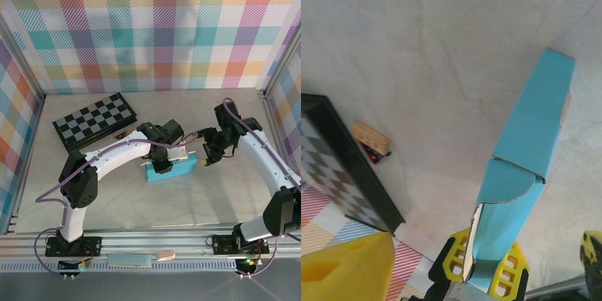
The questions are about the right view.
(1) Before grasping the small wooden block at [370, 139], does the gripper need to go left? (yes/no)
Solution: yes
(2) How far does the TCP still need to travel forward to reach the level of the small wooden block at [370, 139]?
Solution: 0.288 m
